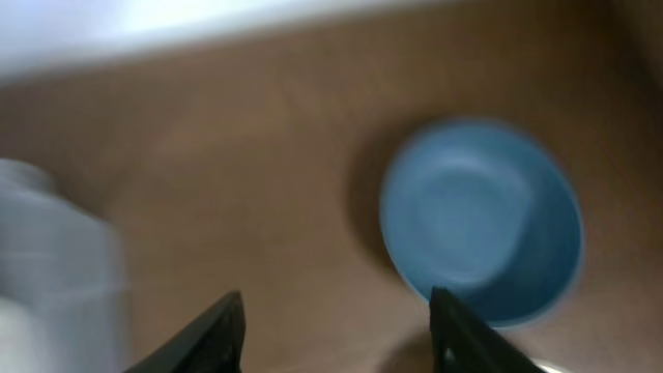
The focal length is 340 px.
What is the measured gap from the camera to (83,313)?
1.007 ft

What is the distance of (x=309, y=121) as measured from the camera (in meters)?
0.373

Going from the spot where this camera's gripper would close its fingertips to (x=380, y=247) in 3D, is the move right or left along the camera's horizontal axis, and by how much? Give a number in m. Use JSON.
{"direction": "right", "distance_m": 0.054}

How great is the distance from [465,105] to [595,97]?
0.171 metres

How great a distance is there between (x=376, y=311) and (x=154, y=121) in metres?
0.303

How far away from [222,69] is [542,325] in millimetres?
438

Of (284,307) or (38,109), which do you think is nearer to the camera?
(284,307)

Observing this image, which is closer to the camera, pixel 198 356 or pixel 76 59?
pixel 198 356

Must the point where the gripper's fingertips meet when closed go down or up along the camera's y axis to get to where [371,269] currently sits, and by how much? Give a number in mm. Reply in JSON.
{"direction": "down", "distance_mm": 51}

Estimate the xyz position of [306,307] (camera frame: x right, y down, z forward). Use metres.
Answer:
(-0.022, 0.118, 0.326)

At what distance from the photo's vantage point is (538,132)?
0.394 meters

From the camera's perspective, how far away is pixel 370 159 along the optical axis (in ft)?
1.208

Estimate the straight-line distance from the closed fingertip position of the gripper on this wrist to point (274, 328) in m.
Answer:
0.252

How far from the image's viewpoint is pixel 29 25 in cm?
35.3

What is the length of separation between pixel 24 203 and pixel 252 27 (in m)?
0.299

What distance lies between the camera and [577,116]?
1.326 feet

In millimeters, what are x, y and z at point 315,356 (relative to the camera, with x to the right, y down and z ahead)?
(-12, 162, 316)

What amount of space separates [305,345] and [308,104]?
250 mm

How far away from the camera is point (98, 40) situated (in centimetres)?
37.4

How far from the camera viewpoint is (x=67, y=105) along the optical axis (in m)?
0.354

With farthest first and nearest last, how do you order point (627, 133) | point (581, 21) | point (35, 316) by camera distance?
point (581, 21)
point (627, 133)
point (35, 316)

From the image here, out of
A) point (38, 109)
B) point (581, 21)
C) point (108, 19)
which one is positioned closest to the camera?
point (38, 109)

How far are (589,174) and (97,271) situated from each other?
53.7 cm

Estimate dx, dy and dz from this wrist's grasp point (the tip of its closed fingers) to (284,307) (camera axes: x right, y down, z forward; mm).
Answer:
(-42, 83, 230)

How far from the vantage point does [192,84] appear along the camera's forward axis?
37.2 centimetres

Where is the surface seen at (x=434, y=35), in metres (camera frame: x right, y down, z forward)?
(0.132, -0.186, 0.415)
